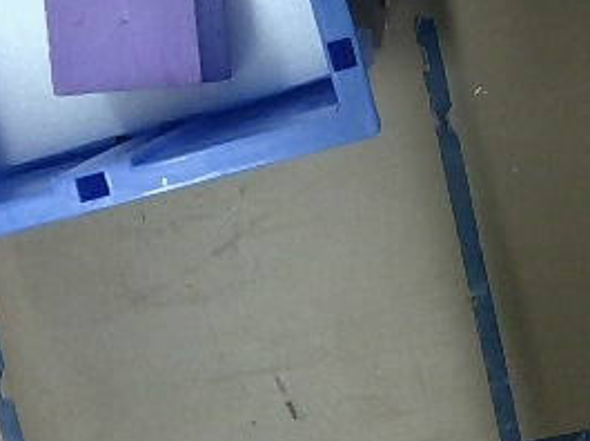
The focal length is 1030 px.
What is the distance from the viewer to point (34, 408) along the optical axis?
0.533m

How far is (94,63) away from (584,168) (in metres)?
0.229

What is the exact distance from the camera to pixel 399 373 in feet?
1.661

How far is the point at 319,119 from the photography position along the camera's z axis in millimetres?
352

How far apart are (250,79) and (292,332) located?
132 millimetres

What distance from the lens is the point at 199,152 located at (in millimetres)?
356

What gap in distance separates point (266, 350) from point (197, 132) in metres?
0.144

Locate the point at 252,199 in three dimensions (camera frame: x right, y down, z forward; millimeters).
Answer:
(-20, -10, 499)

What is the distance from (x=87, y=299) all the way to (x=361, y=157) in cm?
15.1

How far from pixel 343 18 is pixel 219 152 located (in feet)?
0.205

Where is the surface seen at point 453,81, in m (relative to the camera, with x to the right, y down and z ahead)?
(0.074, -0.065, 0.477)

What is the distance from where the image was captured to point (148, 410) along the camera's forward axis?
0.526 m

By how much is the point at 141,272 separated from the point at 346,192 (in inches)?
4.23

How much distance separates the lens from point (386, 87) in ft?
1.579

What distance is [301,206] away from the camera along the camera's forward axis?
19.56 inches

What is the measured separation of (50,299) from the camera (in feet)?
1.710

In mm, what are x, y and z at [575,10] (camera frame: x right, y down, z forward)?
(130, -97, 463)

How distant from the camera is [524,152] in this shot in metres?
0.479
